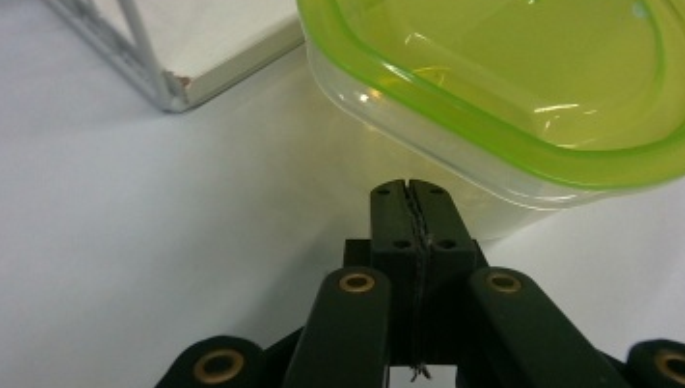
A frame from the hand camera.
Q1. What's the depth to the spot at pixel (x=14, y=107)?
[A] 21.9 cm
[B] 13.6 cm
[C] 8.4 cm
A1. B

Q2. What's the depth to the spot at pixel (x=93, y=236)?
[A] 11.8 cm
[B] 6.7 cm
A2. A

Q3. What's the depth to the spot at pixel (x=234, y=278)?
[A] 16.7 cm
[B] 11.5 cm
[C] 24.3 cm
A3. B

Q4. What's the depth to the spot at pixel (x=95, y=361)?
[A] 6.3 cm
[B] 10.2 cm
[C] 16.6 cm
[D] 26.9 cm
A4. B

Q5. What's the depth to the spot at pixel (x=22, y=85)?
[A] 14.0 cm
[B] 26.0 cm
A5. A

Q6. What's the depth to the spot at pixel (x=288, y=147)?
[A] 23.2 cm
[B] 13.8 cm
A6. B

Q7. Give the depth of the spot at pixel (x=520, y=367) relative to the camera.
[A] 9.4 cm
[B] 5.3 cm
A7. B

